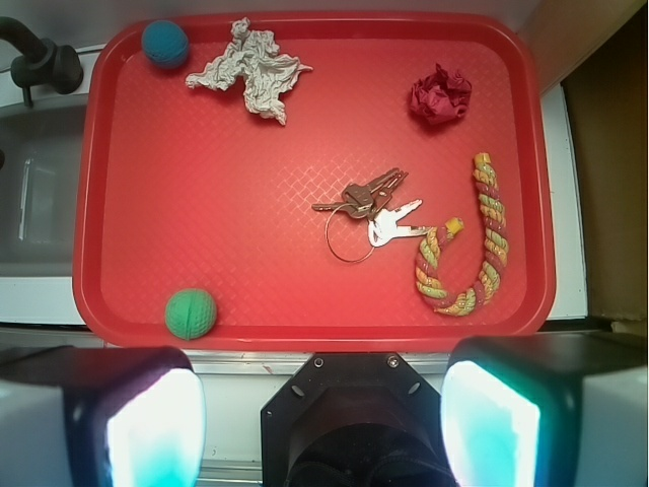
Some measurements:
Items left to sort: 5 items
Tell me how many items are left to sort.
5 items

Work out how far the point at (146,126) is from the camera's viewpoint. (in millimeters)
297mm

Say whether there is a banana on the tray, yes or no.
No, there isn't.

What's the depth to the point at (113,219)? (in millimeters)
288mm

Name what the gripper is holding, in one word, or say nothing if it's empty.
Nothing

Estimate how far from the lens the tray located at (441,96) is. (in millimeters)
268mm

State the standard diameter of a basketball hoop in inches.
18 inches

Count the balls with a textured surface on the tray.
There are two textured balls on the tray.

